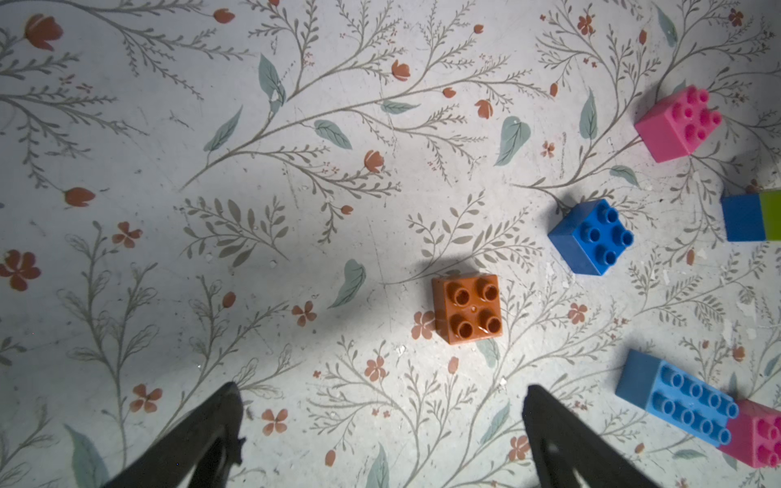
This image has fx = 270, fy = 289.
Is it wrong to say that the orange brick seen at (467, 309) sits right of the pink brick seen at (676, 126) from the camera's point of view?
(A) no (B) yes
B
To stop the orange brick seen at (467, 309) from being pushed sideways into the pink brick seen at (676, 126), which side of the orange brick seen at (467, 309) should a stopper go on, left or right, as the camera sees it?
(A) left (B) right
B
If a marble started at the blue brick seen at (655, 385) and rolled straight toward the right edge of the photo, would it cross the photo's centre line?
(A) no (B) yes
A
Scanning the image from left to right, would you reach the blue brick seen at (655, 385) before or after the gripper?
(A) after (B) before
A
